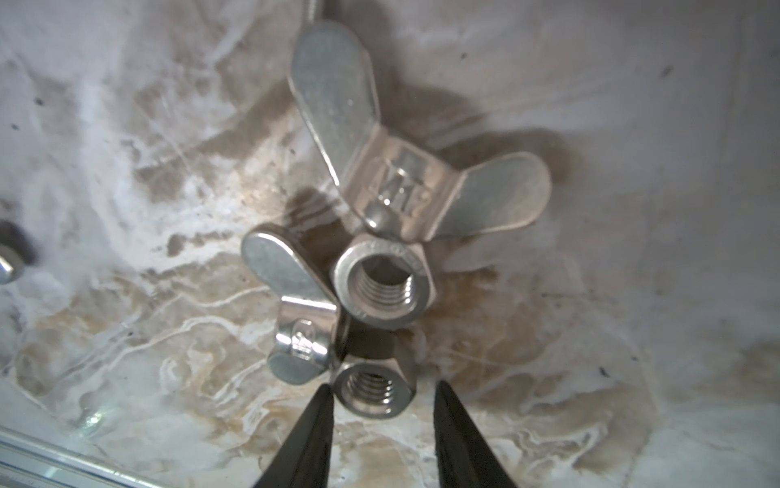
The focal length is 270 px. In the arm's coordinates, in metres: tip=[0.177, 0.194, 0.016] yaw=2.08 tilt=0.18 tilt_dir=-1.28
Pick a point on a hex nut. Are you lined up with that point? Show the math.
Hex nut: pixel (374, 391)
Going straight down, the gripper lands at: (381, 399)
Gap right in the image ~ -0.001 m
Gap up in the image ~ 0.008 m
Image right, in the arm's axes = (cos(yaw), sin(yaw)) = (cos(2.08), sin(2.08)) = (-0.487, 0.873)
Image up, in the arm's axes = (-sin(yaw), cos(yaw)) = (-0.873, -0.487)
Move = gap right * image right + gap up * image up = -0.001 * (-0.487, 0.873) + 0.008 * (-0.873, -0.487) = (-0.006, -0.005) m
New position = tip + move = (0.177, 0.194) + (-0.006, -0.005) = (0.171, 0.189) m
Length of the move = sqrt((-0.006)**2 + (-0.005)**2) = 0.008 m
Lined up (within 0.02 m)? 0.008 < 0.02, so yes
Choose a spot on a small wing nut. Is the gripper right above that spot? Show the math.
Small wing nut: pixel (295, 303)
Going straight down, the gripper lands at: (381, 399)
Gap right in the image ~ -0.020 m
Gap up in the image ~ 0.042 m
Image right, in the arm's axes = (cos(yaw), sin(yaw)) = (cos(2.08), sin(2.08)) = (-0.487, 0.873)
Image up, in the arm's axes = (-sin(yaw), cos(yaw)) = (-0.873, -0.487)
Move = gap right * image right + gap up * image up = -0.020 * (-0.487, 0.873) + 0.042 * (-0.873, -0.487) = (-0.027, -0.038) m
New position = tip + move = (0.177, 0.194) + (-0.027, -0.038) = (0.150, 0.156) m
Length of the move = sqrt((-0.027)**2 + (-0.038)**2) = 0.047 m
Lined up (within 0.02 m)? 0.047 >= 0.02, so no
